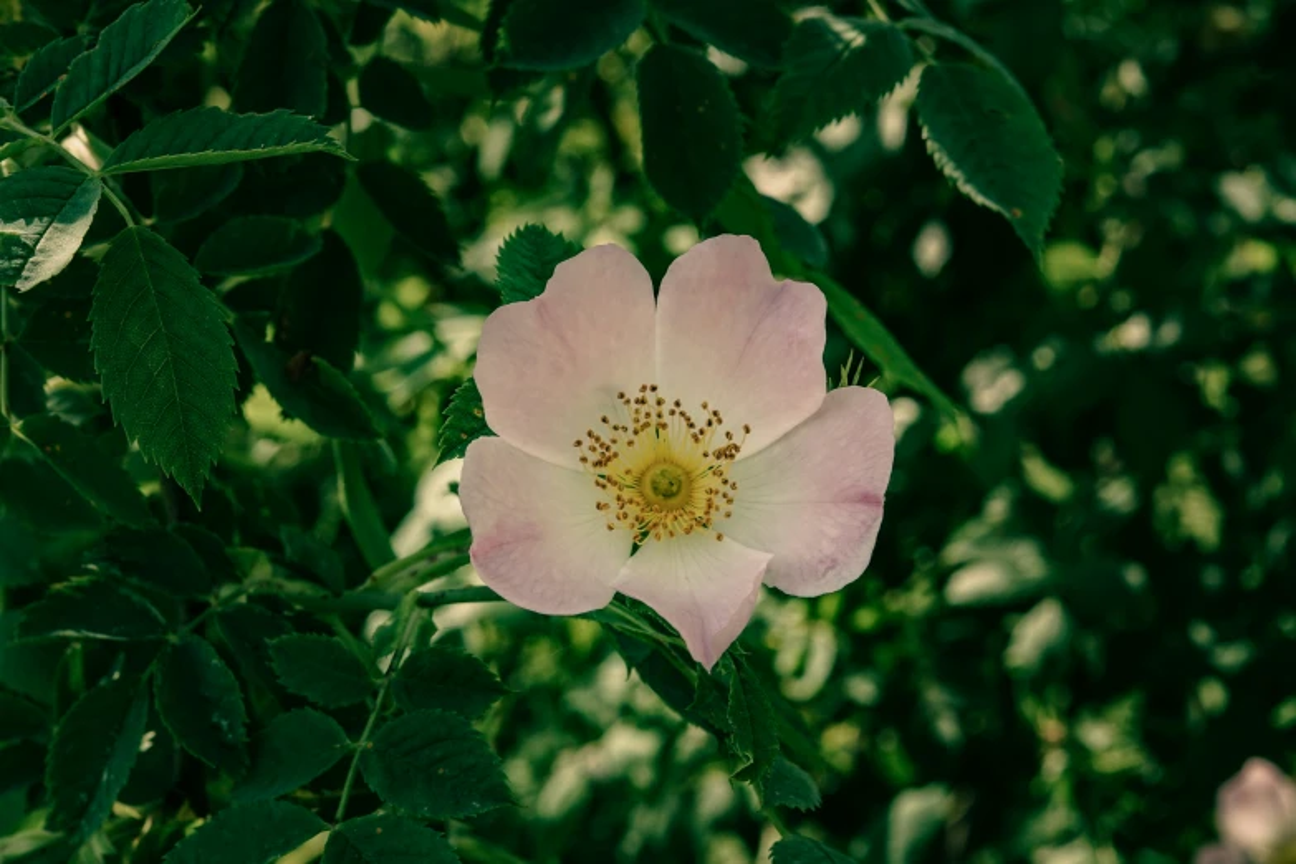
> Give me a length estimate for the green leaflet at pixel <164, 356>. Answer in a sentence.
End to end, the green leaflet at pixel <164, 356> spans about 3.1 cm.
> Determine whether the pink-tinged petal at pixel <740, 340> is wider than 1 cm.
yes
> Find the true width of the green leaflet at pixel <164, 356>. Answer in a sentence.
In reality, the green leaflet at pixel <164, 356> is 1.5 cm wide.
> I need the width of the flower center at pixel <662, 465>. Answer in a sentence.
The width across the flower center at pixel <662, 465> works out to 2.0 cm.
> Need depth of the pink-tinged petal at pixel <740, 340> from the camera. Answer in a sentence.
The range from the camera to the pink-tinged petal at pixel <740, 340> is 22.9 cm.
